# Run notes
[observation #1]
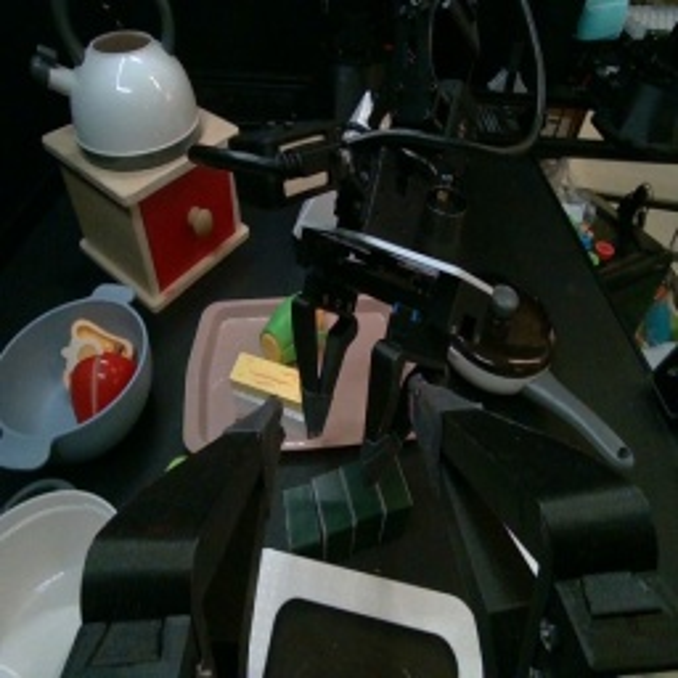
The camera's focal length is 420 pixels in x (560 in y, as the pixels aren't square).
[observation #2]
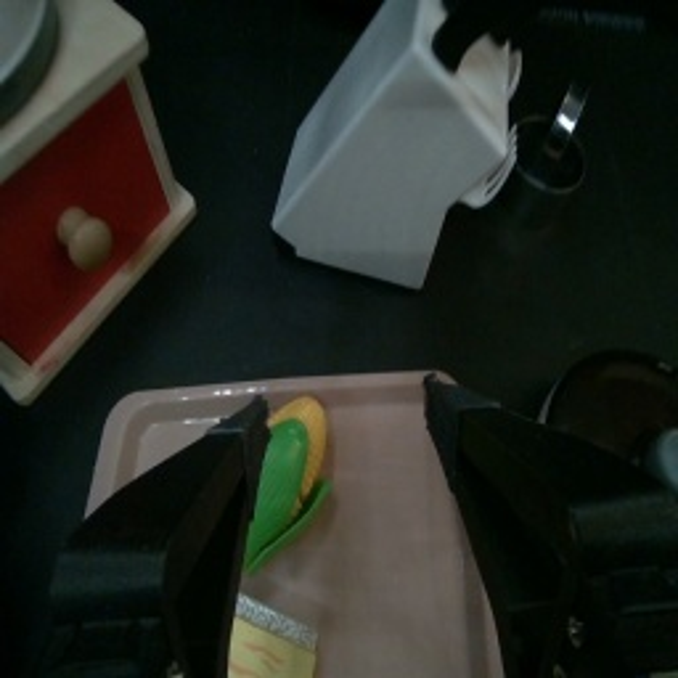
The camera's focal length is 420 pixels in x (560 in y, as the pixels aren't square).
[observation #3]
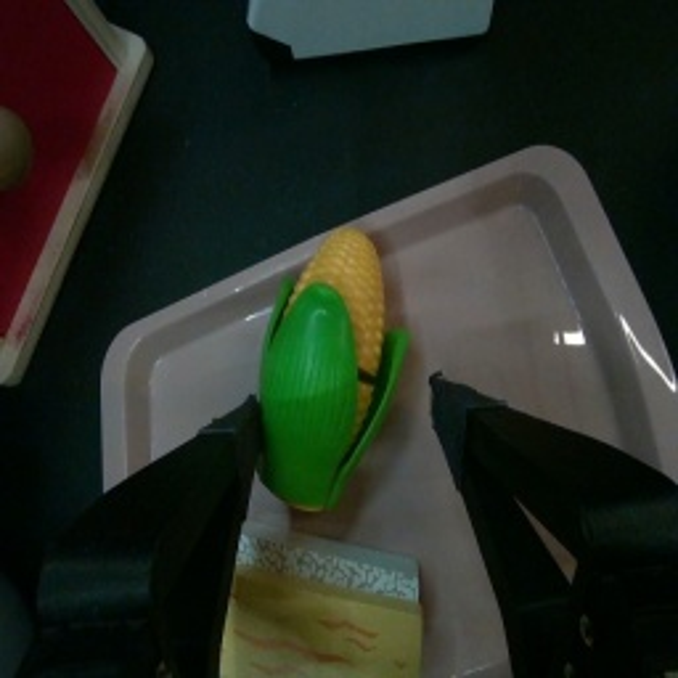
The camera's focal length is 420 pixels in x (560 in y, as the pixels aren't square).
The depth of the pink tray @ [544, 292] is 17.6 cm.
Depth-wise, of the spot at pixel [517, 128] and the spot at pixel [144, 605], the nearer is the spot at pixel [144, 605].
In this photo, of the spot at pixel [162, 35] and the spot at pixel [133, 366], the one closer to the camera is the spot at pixel [133, 366].
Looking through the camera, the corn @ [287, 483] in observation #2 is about 21.6 cm away.
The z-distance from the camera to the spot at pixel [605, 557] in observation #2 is 7.1 cm.
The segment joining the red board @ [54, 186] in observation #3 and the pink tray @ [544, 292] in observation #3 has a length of 23.9 cm.
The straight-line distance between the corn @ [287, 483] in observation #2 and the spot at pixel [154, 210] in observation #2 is 18.4 cm.
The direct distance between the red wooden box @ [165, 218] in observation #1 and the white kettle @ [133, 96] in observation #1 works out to 9.1 cm.
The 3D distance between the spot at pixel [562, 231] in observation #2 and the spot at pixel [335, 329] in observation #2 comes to 20.2 cm.
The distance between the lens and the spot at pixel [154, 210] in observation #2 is 29.8 cm.
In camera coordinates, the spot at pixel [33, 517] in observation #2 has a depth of 24.1 cm.
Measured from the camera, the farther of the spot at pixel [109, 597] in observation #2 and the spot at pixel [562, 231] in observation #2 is the spot at pixel [562, 231] in observation #2.
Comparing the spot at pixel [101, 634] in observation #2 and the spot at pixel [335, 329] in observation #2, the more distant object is the spot at pixel [335, 329] in observation #2.
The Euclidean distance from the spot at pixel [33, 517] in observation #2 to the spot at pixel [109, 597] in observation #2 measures 22.7 cm.
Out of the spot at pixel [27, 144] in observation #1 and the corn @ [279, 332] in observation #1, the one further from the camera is the spot at pixel [27, 144] in observation #1.
